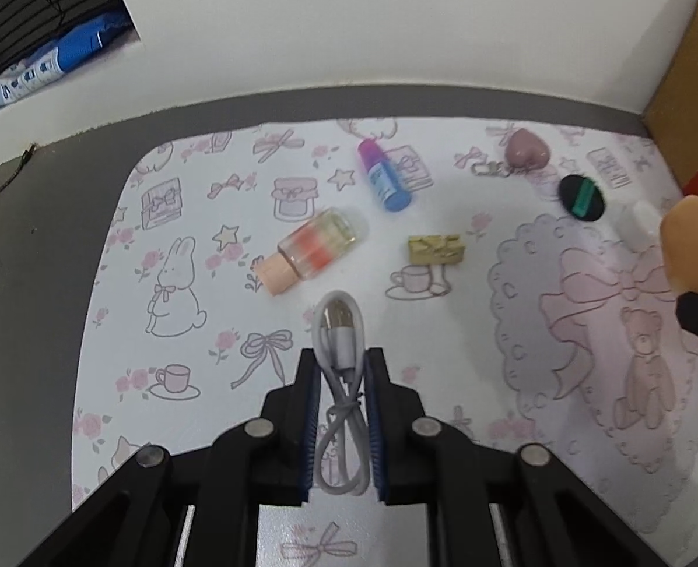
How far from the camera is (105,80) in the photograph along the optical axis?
24.2 centimetres

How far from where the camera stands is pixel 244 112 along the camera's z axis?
10.88 inches

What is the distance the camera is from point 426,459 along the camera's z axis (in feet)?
0.243

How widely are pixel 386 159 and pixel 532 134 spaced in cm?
11.8

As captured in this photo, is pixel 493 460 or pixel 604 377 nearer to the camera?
pixel 493 460

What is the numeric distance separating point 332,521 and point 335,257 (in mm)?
149

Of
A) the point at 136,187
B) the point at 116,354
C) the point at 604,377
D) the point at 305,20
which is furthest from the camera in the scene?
the point at 136,187

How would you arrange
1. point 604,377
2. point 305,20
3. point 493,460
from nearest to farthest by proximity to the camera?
point 493,460
point 604,377
point 305,20

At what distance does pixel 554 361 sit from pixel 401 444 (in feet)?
0.499

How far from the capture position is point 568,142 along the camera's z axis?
0.815ft

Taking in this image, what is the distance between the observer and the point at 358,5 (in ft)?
0.688

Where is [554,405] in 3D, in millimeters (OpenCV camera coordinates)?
(118, 71, 173)

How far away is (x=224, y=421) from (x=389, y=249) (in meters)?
0.140

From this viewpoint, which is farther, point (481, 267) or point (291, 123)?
point (291, 123)

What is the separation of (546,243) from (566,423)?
0.117 meters

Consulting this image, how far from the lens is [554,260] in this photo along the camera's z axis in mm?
208

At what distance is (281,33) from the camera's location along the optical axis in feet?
0.759

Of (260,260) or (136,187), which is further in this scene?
(136,187)

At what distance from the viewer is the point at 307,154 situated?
251mm

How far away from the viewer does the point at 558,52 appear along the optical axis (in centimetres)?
22.8

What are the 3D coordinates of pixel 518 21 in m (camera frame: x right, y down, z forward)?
(0.140, -0.210, 0.209)

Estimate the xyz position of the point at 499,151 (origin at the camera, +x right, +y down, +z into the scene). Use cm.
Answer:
(11.6, -10.0, 24.5)

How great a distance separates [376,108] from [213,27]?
15.3cm
